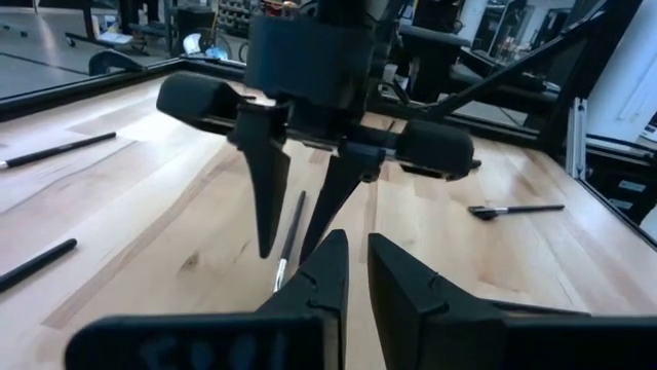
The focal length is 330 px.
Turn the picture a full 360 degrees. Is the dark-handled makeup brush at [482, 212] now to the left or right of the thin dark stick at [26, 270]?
Right
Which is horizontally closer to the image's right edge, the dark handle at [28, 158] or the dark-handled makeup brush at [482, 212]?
The dark-handled makeup brush
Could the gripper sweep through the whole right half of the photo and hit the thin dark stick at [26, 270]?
No
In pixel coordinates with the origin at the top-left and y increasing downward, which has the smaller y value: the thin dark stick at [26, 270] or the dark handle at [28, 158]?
The dark handle
